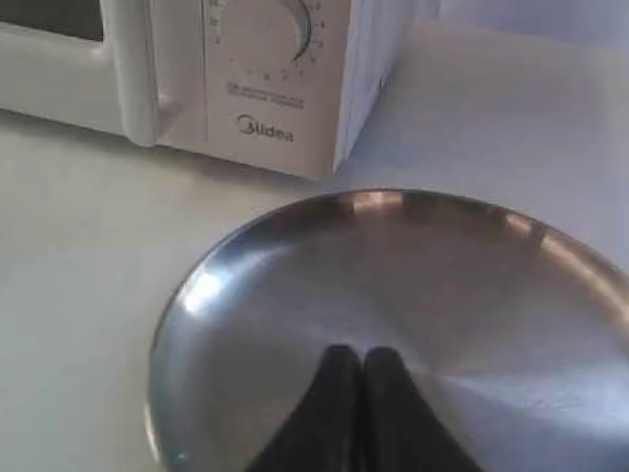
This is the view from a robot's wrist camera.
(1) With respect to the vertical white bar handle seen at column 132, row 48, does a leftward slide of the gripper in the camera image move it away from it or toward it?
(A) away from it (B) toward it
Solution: B
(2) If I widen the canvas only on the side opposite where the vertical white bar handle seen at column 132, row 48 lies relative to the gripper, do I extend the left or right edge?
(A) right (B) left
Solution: A
